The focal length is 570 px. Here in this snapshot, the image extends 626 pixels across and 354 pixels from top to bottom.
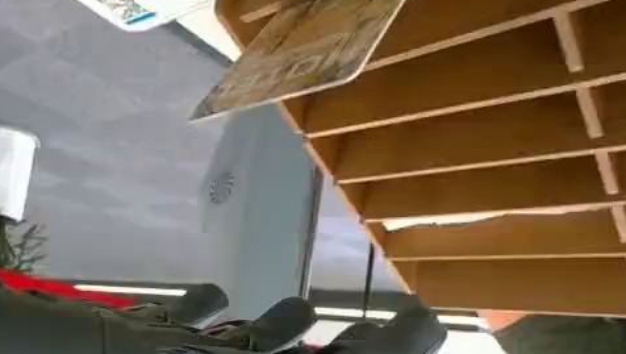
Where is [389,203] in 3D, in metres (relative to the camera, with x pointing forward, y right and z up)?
(0.245, 0.032, -0.011)

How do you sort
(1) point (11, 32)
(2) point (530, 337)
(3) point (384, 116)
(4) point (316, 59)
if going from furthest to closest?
(1) point (11, 32) > (2) point (530, 337) > (3) point (384, 116) > (4) point (316, 59)

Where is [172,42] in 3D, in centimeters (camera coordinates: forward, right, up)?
(180.5, -45.0, 42.9)

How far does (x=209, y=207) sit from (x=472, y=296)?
1217 mm

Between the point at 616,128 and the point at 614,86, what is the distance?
1.5 centimetres

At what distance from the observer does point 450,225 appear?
9.89 inches

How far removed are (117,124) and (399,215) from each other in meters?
2.461

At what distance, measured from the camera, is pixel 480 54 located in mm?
188

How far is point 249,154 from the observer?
137.9cm

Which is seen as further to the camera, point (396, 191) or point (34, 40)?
point (34, 40)

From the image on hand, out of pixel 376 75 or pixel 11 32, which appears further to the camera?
pixel 11 32

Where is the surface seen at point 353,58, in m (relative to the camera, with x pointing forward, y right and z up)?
(0.122, 0.008, 0.025)

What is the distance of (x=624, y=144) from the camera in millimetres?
174

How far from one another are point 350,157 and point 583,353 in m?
0.522

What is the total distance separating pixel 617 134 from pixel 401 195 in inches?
3.49

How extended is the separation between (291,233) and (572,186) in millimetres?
1254

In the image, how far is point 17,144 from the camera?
2.711m

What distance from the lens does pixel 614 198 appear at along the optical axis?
192 millimetres

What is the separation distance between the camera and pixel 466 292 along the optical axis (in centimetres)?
26.6

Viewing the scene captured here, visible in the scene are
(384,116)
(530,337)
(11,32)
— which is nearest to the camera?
(384,116)

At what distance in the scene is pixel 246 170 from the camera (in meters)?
1.364

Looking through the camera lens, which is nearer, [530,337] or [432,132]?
[432,132]

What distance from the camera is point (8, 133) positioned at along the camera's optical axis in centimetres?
269.4
